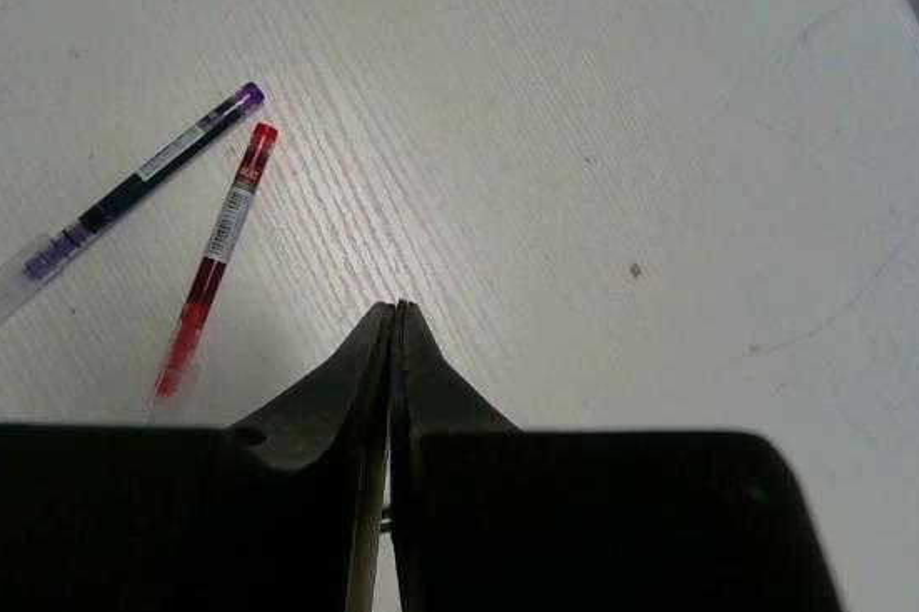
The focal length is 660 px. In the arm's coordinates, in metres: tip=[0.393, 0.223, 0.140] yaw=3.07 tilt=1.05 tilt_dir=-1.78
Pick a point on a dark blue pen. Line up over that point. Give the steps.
Dark blue pen: at (30, 269)
Going straight down, the gripper lands at: (334, 329)
Error right in the image ≈ -0.115 m
Error up in the image ≈ 0.020 m
Image right, in the arm's axes = (cos(yaw), sin(yaw)) = (cos(3.07), sin(3.07)) = (-0.997, 0.072)
Image up, in the arm's axes = (-sin(yaw), cos(yaw)) = (-0.072, -0.997)
Move = error right * image right + error up * image up = -0.115 * (-0.997, 0.072) + 0.020 * (-0.072, -0.997) = (0.113, -0.028) m
Target = tip + move = (0.393, 0.223) + (0.113, -0.028) = (0.506, 0.195) m
Length of the move = sqrt(0.113^2 + (-0.028)^2) = 0.116 m
Lined up before the move (within 0.02 m)? 0.116 >= 0.02, so no
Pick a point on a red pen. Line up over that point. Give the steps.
Red pen: at (242, 194)
Going straight down, the gripper lands at: (334, 329)
Error right in the image ≈ -0.039 m
Error up in the image ≈ 0.052 m
Image right, in the arm's axes = (cos(yaw), sin(yaw)) = (cos(3.07), sin(3.07)) = (-0.997, 0.072)
Image up, in the arm's axes = (-sin(yaw), cos(yaw)) = (-0.072, -0.997)
Move = error right * image right + error up * image up = -0.039 * (-0.997, 0.072) + 0.052 * (-0.072, -0.997) = (0.035, -0.055) m
Target = tip + move = (0.393, 0.223) + (0.035, -0.055) = (0.428, 0.168) m
Length of the move = sqrt(0.035^2 + (-0.055)^2) = 0.065 m
Lined up before the move (within 0.02 m)? 0.065 >= 0.02, so no
